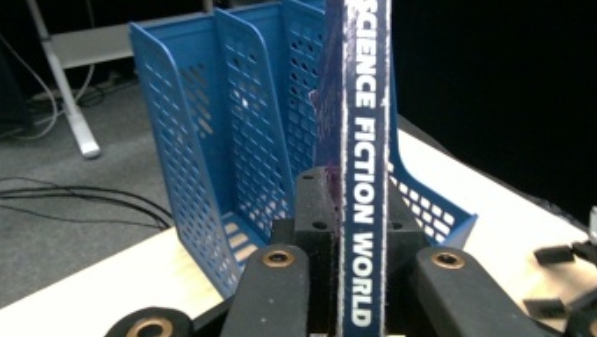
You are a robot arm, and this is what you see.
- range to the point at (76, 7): 1.59 m
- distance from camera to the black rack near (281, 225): black rack not found
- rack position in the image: (236, 136)
